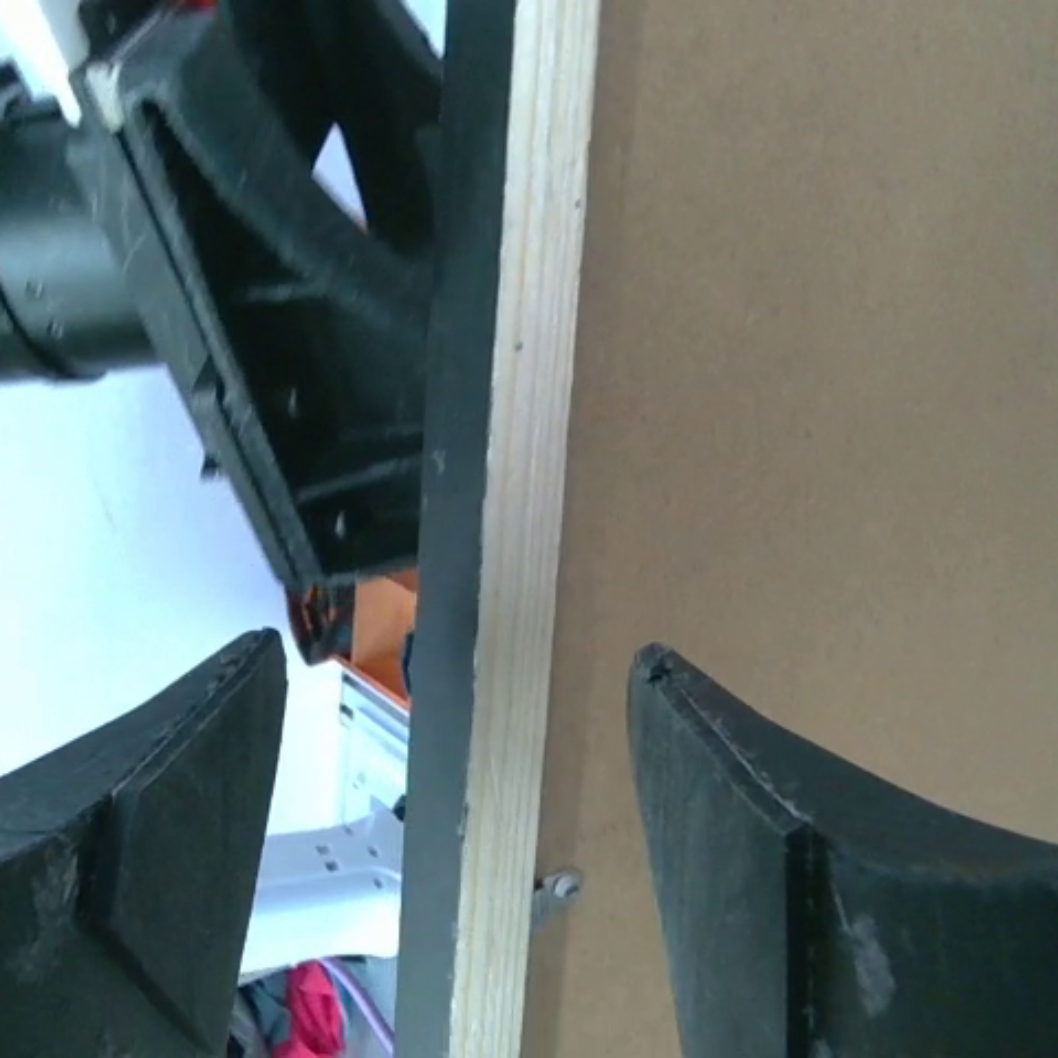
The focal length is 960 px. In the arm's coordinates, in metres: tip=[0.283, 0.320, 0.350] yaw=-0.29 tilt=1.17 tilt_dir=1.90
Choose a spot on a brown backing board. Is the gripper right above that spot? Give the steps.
Brown backing board: at (959, 210)
Going straight down, the gripper lands at: (482, 653)
Offset right in the image ≈ 0.007 m
Offset up in the image ≈ 0.096 m
Image right, in the arm's axes = (cos(yaw), sin(yaw)) = (cos(-0.29), sin(-0.29)) = (0.958, -0.286)
Image up, in the arm's axes = (-sin(yaw), cos(yaw)) = (0.286, 0.958)
Move = offset right × image right + offset up × image up = 0.007 × (0.958, -0.286) + 0.096 × (0.286, 0.958) = (0.034, 0.090) m
Target = tip + move = (0.283, 0.320) + (0.034, 0.090) = (0.317, 0.410) m
Length of the move = √(0.034² + 0.090²) = 0.096 m
Lined up (within 0.02 m)? 0.096 ≥ 0.02, so no
